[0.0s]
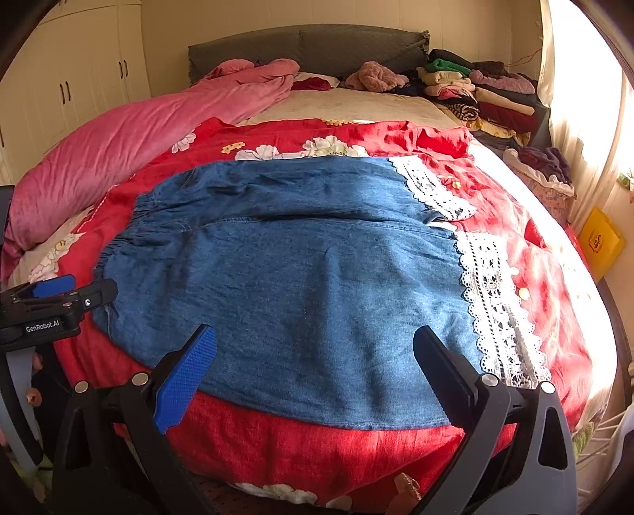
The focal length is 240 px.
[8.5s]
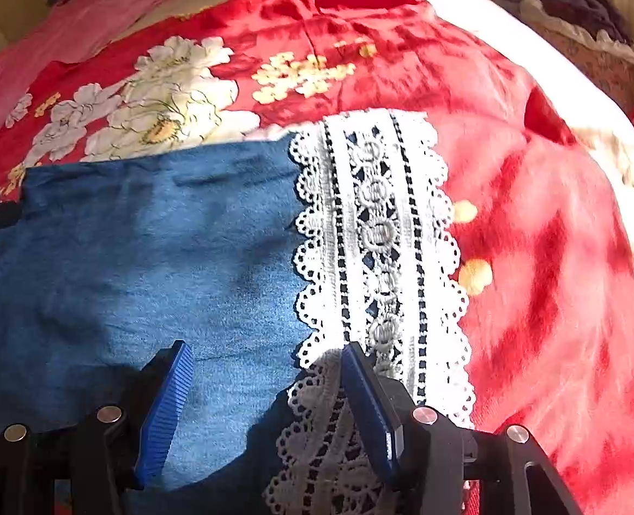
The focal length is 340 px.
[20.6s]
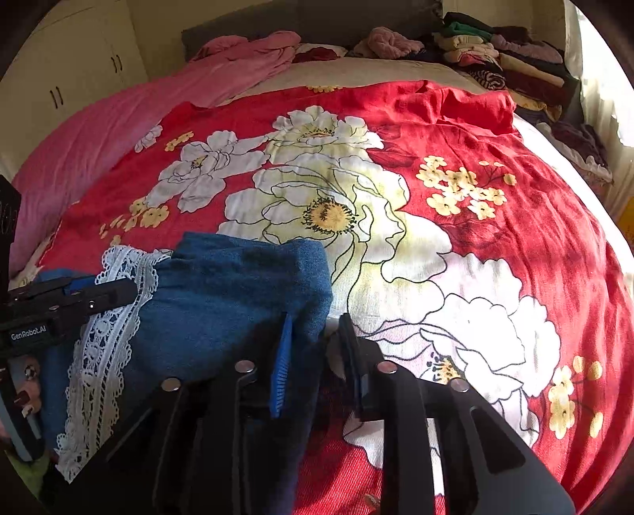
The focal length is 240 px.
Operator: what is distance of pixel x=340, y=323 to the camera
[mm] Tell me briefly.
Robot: Its depth is about 110mm.
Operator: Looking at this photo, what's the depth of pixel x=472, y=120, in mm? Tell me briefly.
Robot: About 282mm from the camera.
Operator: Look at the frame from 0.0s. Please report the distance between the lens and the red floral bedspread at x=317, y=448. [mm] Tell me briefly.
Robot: That's 143mm.
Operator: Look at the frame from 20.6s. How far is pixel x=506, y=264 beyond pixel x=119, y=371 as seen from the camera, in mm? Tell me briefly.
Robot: Pixel x=506, y=264 is 29mm farther back.
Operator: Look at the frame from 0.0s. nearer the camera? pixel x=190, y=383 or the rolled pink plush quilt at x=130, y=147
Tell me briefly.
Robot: Pretty sure it's pixel x=190, y=383.
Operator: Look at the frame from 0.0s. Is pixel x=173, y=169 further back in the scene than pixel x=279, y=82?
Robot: No
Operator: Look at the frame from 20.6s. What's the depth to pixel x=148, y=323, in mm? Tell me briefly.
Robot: Roughly 118mm from the viewpoint.
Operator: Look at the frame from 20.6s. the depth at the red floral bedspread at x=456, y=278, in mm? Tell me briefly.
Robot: That's 131mm.
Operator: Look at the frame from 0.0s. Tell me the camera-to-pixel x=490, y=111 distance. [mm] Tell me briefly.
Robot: 1104mm or so.
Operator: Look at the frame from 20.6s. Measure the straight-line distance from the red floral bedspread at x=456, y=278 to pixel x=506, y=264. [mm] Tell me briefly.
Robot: 45mm
